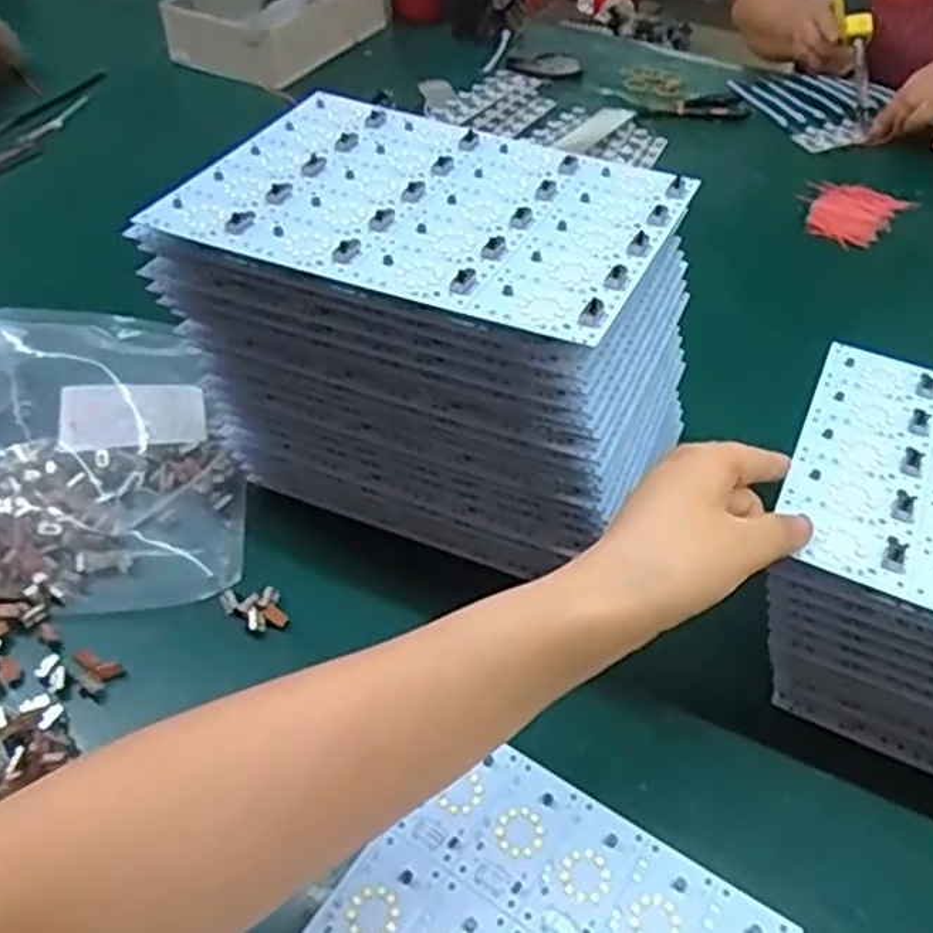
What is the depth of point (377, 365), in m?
0.422
